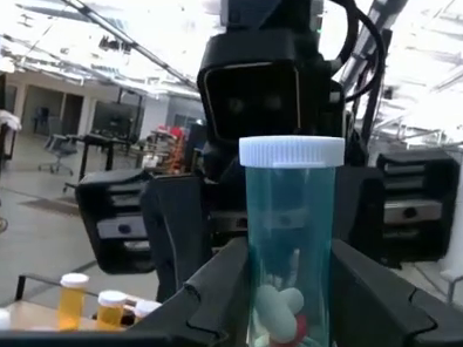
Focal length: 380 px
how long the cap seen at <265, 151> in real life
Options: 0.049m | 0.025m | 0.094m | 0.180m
0.025m
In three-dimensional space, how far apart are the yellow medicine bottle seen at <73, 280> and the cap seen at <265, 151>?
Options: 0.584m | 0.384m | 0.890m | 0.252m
0.384m
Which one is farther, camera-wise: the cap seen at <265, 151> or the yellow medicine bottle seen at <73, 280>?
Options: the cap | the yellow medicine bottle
the yellow medicine bottle
